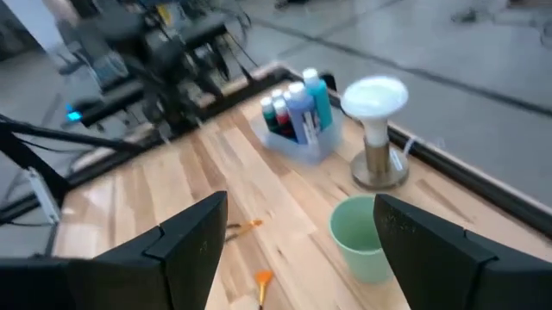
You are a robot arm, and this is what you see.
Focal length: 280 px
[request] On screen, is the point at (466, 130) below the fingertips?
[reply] no
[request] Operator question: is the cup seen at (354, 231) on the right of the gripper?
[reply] yes
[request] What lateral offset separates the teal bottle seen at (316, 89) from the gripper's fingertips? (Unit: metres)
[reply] right 0.064 m
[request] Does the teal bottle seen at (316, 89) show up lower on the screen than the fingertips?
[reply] no
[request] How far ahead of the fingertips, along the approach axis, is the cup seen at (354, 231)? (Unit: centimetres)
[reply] approx. 22.6 cm
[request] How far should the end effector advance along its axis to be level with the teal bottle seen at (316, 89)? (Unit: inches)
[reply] approx. 17.3 in
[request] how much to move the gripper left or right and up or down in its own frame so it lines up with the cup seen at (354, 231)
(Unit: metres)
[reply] right 0.095 m / down 0.173 m
